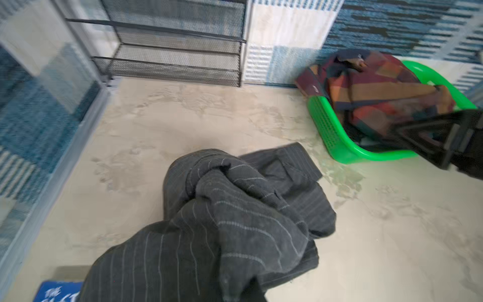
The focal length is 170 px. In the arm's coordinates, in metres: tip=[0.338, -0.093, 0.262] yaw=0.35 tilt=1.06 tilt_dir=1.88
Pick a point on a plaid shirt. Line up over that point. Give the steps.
Plaid shirt: at (378, 88)
Where the gripper would land: (219, 260)
Offset right in the image ~ 0.322 m
Offset up in the image ~ 0.278 m
Image right, in the arm's axes = (cos(yaw), sin(yaw)) = (cos(0.35), sin(0.35)) = (0.939, 0.343)
Image up, in the arm's axes = (-sin(yaw), cos(yaw)) = (-0.343, 0.939)
Move = offset right * image right + offset up * image up = 0.322 * (0.939, 0.343) + 0.278 * (-0.343, 0.939) = (0.207, 0.371) m
New position = tip + move = (0.338, -0.093) + (0.207, 0.371) = (0.545, 0.278) m
Distance to move = sqrt(0.207**2 + 0.371**2) = 0.425 m
Already lined up (within 0.02 m)? 0.425 >= 0.02, so no
